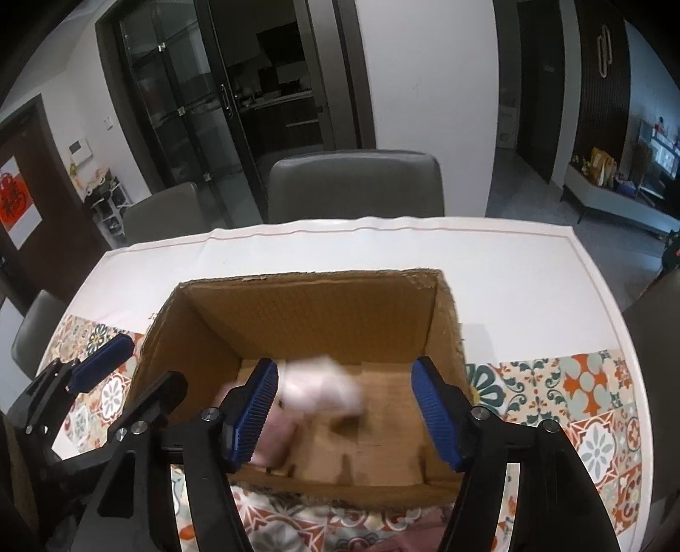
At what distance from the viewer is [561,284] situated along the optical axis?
1.031 ft

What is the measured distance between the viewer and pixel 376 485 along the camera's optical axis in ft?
0.652

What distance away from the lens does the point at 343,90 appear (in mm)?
994

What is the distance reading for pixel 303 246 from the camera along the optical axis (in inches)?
18.14

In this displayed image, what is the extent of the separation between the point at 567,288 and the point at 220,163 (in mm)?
1745

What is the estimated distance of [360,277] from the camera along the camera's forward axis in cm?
18.4

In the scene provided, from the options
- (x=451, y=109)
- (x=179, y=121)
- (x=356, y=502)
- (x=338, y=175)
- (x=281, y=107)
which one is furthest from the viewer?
(x=281, y=107)

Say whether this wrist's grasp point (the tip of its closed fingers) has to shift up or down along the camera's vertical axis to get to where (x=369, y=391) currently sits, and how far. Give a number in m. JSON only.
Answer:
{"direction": "down", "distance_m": 0.068}

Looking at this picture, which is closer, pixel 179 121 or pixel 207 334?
pixel 207 334

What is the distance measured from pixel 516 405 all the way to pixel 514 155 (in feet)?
10.935

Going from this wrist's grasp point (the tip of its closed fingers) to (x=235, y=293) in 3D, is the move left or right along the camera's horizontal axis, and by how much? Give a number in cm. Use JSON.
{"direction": "left", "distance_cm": 9.2}

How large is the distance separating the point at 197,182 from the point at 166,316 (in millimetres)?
1693

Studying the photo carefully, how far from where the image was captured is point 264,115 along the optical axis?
260.0 cm

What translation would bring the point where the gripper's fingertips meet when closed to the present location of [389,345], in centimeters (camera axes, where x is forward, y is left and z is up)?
(11.7, -4.2, -1.5)

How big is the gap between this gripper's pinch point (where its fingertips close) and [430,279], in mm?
88

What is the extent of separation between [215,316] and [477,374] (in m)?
0.289

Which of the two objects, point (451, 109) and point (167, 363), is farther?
point (451, 109)

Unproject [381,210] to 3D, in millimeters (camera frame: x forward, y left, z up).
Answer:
(491, -72, 160)

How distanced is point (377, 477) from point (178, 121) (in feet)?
6.051

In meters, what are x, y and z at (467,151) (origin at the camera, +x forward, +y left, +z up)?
(1.016, -0.586, 0.670)

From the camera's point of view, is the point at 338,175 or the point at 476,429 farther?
the point at 338,175

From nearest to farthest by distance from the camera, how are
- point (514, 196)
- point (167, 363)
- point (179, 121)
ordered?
1. point (167, 363)
2. point (179, 121)
3. point (514, 196)

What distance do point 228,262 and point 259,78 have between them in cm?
355.7

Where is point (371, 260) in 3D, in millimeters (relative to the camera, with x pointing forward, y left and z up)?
(411, -44, 51)

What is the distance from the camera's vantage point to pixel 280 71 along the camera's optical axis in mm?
2415

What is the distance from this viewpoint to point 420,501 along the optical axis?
88 mm

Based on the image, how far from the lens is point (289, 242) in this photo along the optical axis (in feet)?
1.558
